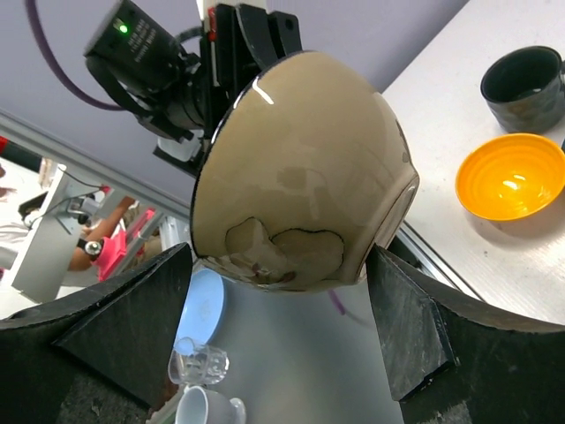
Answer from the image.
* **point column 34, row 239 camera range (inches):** 27.7
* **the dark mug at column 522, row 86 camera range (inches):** 19.4
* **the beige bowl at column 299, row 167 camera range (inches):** 4.3
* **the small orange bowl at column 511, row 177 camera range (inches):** 18.4
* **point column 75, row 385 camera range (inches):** 2.8
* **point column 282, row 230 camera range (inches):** 4.6
